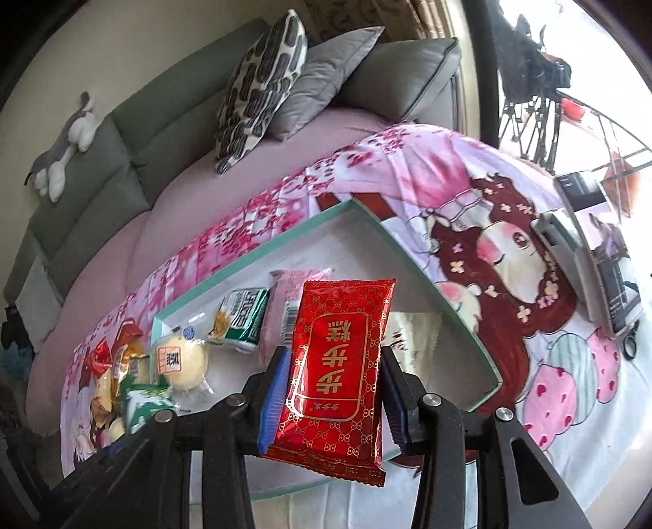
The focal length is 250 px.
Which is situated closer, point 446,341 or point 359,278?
point 446,341

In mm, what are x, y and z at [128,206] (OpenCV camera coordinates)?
(-810, -324, 726)

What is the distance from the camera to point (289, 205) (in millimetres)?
342

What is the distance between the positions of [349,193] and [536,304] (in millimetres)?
259

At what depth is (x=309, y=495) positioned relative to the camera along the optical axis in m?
0.14

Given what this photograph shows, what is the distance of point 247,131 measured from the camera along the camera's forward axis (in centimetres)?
44.7

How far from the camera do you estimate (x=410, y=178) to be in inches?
11.60

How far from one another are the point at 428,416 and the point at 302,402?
58 mm

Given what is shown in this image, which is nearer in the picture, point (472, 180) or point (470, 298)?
point (470, 298)

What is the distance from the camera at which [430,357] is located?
0.16 meters

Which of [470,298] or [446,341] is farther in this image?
[470,298]

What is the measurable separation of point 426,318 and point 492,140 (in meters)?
1.05

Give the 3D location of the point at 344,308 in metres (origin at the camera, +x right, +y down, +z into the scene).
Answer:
(0.008, 0.011, 0.136)

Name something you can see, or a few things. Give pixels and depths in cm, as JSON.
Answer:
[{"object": "tray", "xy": [411, 285], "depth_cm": 20.1}, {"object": "red gold-patterned packet", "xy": [338, 374], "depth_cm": 11.1}]

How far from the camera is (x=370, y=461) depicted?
0.08 m

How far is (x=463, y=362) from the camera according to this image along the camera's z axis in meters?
0.15

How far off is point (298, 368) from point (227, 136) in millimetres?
550

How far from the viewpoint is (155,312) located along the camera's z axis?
1.032ft
